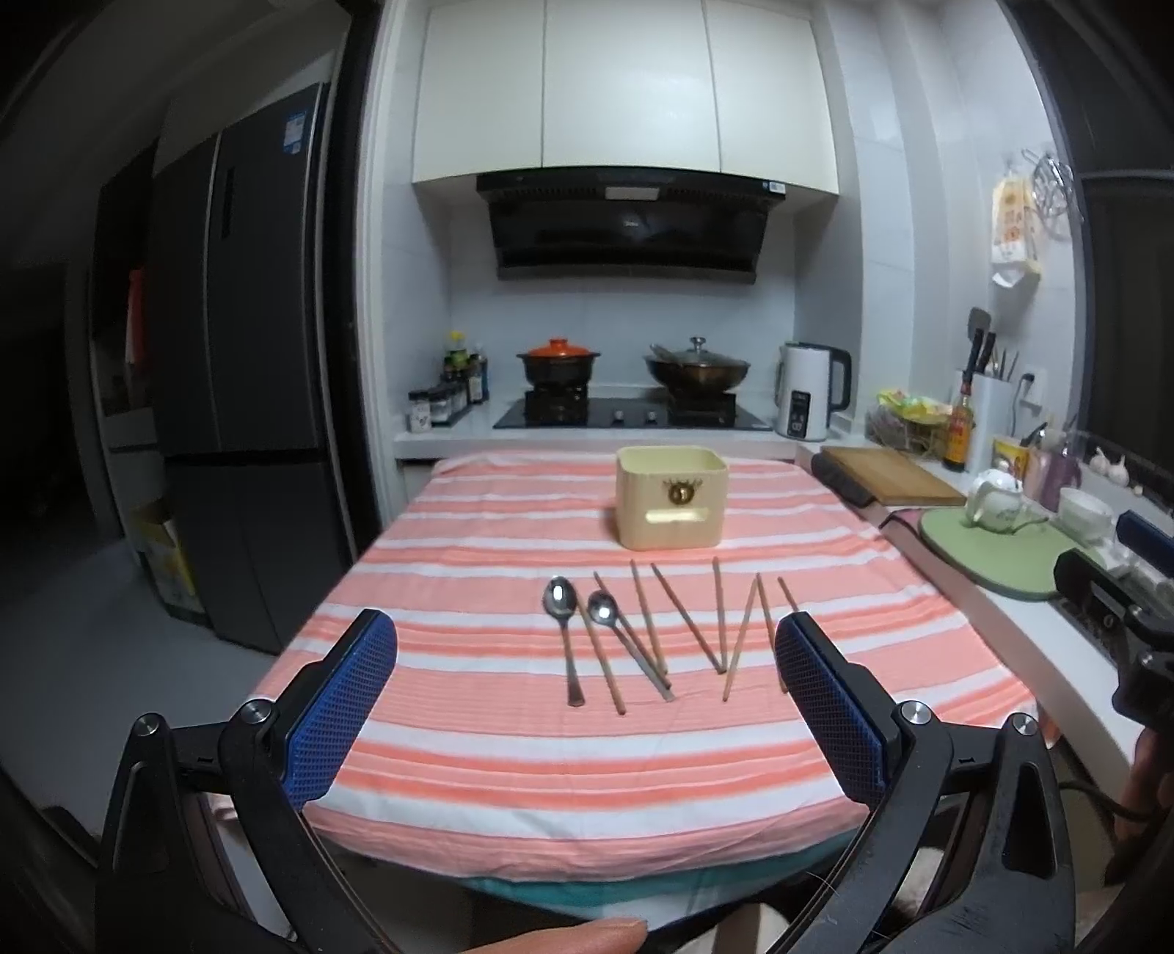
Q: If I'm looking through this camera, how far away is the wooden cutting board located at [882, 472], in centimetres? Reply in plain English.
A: Maybe 77.5 cm.
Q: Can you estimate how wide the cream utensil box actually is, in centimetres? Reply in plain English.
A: 16.6 cm, roughly.
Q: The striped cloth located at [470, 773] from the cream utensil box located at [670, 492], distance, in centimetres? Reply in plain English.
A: I get 46.3 cm.
